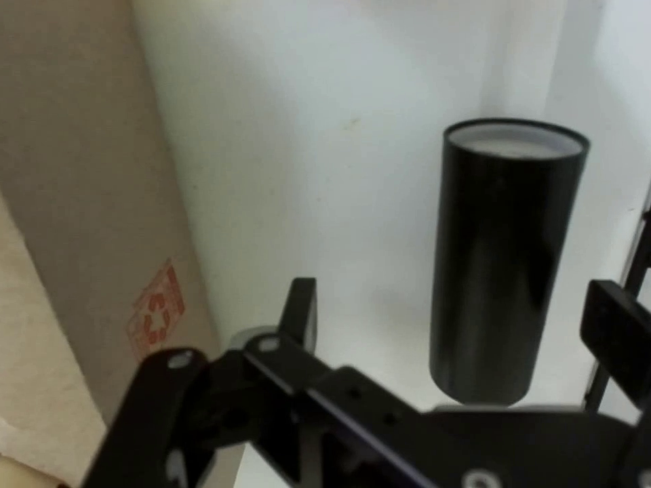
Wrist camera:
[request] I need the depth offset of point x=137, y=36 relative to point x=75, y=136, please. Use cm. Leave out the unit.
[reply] 3.1
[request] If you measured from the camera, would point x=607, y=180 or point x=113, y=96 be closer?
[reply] point x=113, y=96
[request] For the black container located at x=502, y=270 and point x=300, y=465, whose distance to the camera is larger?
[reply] black container located at x=502, y=270
